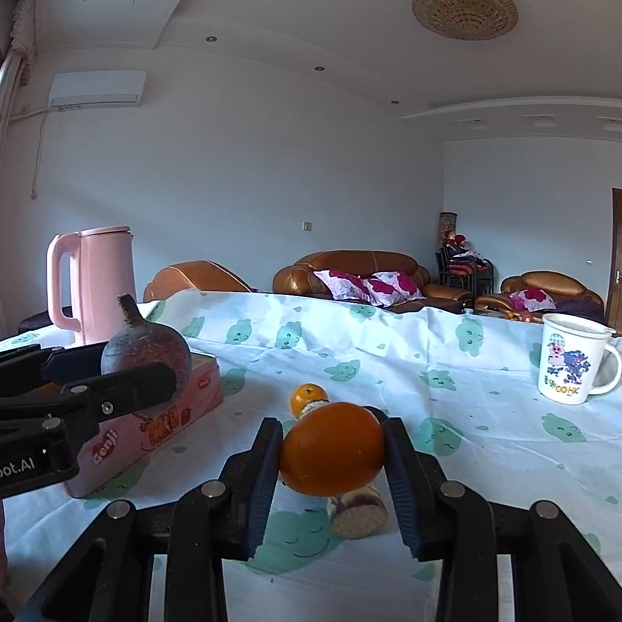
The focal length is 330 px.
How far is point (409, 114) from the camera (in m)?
3.472
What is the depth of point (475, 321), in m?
0.469
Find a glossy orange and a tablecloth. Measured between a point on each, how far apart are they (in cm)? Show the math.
Glossy orange: pixel (332, 450), depth ~ 10.3 cm
Tablecloth: pixel (485, 455), depth ~ 23.7 cm
Gap across the image ~ 14.1 cm
Depth gap = 23.7 - 10.3 = 13.4 cm
Total distance = sqrt(gap across the image**2 + depth gap**2) = sqrt(14.1**2 + 13.4**2) = 19.5 cm
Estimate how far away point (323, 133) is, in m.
2.929
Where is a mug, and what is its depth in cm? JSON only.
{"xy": [575, 360], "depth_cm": 30.1}
